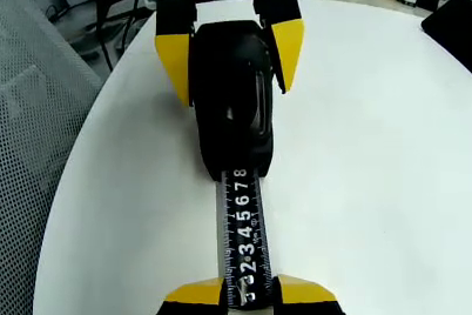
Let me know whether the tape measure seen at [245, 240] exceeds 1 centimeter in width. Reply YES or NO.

YES

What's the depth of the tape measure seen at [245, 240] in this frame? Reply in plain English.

The range from the camera to the tape measure seen at [245, 240] is 13.2 centimeters.

